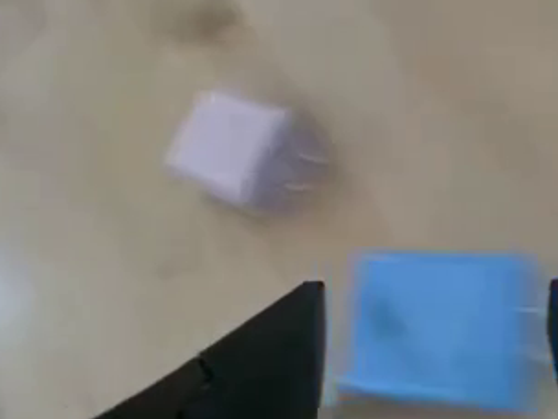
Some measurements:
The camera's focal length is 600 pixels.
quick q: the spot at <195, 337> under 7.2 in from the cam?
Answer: no
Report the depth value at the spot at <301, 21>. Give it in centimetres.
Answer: 28.0 cm
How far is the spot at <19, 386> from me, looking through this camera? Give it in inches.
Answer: 11.4 in
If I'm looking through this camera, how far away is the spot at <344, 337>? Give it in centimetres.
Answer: 21.9 cm
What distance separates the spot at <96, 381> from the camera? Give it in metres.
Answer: 0.270 m
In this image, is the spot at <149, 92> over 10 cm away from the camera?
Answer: yes
